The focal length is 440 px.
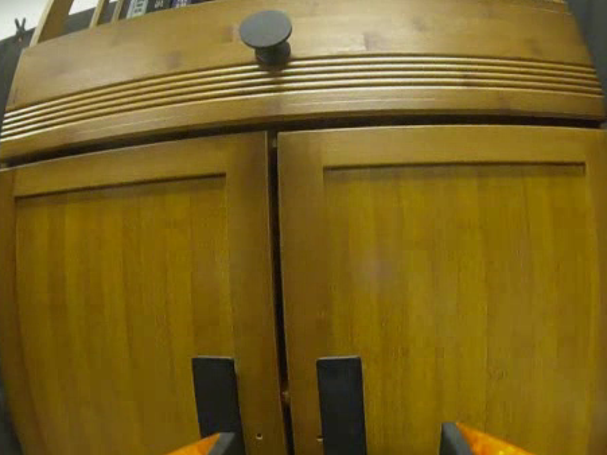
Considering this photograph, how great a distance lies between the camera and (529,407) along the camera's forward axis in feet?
0.88

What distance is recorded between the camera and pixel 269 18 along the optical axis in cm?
29.1

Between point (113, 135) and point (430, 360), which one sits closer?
point (430, 360)

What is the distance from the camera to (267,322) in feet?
0.97

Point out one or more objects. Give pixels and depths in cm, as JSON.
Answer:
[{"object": "wooden shoe cabinet", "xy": [300, 78], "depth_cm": 32.1}, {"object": "round knob", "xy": [265, 31], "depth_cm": 29.0}, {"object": "dark vertical handle", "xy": [342, 432], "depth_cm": 25.6}]

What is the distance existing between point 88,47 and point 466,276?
41.6cm

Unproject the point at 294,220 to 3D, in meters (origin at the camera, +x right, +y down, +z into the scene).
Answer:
(-0.007, -0.006, 0.304)

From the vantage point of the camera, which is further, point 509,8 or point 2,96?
point 2,96

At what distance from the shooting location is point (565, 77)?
11.88 inches

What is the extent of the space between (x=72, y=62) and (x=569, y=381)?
549 mm

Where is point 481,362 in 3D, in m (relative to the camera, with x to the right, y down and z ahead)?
(0.128, 0.111, 0.276)

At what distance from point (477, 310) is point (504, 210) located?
85 millimetres

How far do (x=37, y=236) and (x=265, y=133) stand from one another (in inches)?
8.61

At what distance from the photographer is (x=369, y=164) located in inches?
11.92

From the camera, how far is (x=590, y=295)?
273 millimetres

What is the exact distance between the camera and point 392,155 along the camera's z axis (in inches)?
11.88

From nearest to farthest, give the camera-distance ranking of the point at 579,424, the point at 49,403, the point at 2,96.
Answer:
the point at 579,424 → the point at 49,403 → the point at 2,96

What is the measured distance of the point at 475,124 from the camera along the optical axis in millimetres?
308
